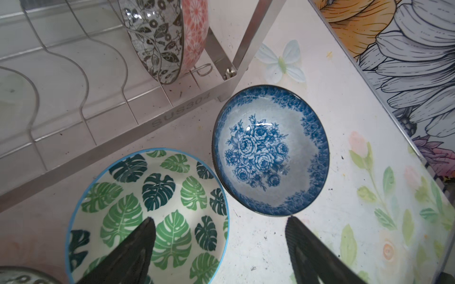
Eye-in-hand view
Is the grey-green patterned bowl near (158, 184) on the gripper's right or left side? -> left
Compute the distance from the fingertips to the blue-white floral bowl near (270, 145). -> approx. 5.1in
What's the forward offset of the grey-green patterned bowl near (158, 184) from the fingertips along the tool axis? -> approx. 2.9in
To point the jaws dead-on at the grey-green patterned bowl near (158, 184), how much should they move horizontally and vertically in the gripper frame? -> 2.6in left / 1.3in down
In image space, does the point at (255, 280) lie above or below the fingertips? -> below
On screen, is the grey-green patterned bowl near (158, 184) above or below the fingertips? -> above
